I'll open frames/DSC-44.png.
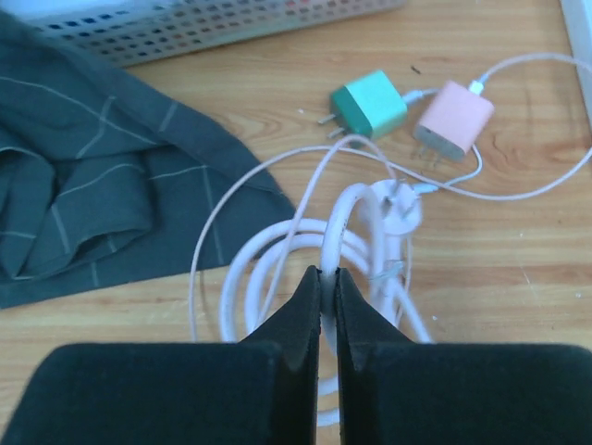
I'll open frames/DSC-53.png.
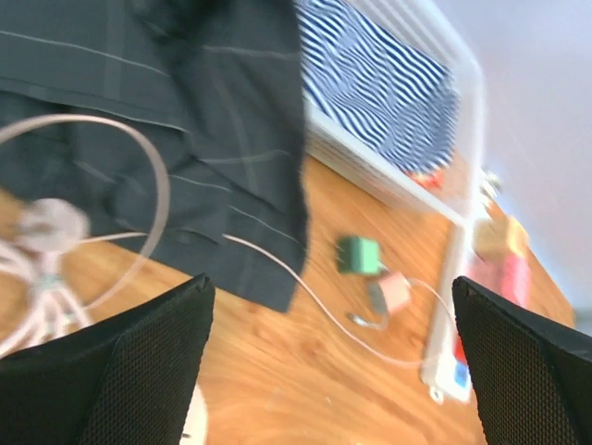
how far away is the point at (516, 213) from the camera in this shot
Looks like 29.9in.

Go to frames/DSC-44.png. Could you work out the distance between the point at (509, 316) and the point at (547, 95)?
Approximately 7.1in.

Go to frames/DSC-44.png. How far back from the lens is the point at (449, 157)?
Around 11.4in.

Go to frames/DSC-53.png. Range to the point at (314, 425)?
The camera is 15.9in from the point at (314, 425).

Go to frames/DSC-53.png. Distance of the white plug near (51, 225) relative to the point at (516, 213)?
approx 30.3in

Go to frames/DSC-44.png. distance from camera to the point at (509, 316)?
10.3in, roughly.

